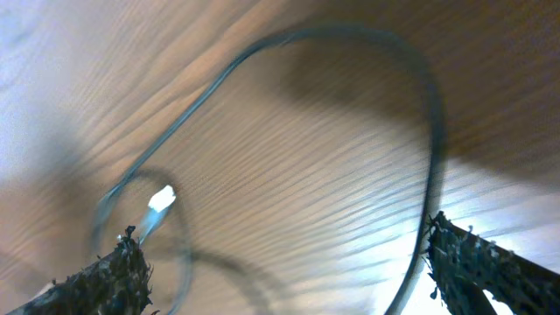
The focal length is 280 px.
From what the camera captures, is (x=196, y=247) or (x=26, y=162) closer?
(x=196, y=247)

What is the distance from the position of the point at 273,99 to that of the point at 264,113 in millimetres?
11

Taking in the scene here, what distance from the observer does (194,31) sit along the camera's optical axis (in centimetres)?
20.9

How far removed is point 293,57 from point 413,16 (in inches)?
2.64

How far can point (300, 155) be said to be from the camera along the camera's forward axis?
0.18m

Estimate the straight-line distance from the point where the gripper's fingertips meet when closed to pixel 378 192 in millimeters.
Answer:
86

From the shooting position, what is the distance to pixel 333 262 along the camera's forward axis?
0.18 metres

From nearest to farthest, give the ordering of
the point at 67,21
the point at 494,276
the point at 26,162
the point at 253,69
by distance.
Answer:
1. the point at 494,276
2. the point at 253,69
3. the point at 67,21
4. the point at 26,162

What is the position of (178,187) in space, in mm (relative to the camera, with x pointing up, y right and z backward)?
(-27, -84, -241)

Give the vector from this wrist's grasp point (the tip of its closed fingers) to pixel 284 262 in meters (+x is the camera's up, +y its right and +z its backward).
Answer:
(-0.038, 0.005, -0.101)

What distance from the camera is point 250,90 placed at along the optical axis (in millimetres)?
191

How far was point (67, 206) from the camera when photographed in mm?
350

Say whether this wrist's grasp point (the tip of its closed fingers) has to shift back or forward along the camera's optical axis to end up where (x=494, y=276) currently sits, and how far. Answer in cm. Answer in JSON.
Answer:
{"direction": "back", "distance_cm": 3.0}

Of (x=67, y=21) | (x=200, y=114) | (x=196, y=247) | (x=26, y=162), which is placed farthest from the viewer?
(x=26, y=162)

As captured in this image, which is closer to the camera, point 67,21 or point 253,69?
point 253,69

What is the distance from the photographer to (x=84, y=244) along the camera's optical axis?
0.34 metres

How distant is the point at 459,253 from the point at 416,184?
0.250 feet

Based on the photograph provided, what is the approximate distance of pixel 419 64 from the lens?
0.457 feet

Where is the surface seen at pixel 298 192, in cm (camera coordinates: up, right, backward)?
(-2.4, 1.4, -18.3)

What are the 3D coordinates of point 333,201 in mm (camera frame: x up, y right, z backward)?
(-27, 34, -172)

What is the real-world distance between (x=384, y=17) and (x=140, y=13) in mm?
201

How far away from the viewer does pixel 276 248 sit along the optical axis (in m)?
0.20

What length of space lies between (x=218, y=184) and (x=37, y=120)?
0.31m

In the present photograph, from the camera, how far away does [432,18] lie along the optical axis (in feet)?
0.44

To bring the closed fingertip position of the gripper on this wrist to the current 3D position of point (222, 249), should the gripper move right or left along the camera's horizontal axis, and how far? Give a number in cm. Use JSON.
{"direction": "left", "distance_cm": 4.3}

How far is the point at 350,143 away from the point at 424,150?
0.125 ft

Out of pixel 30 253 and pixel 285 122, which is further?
pixel 30 253
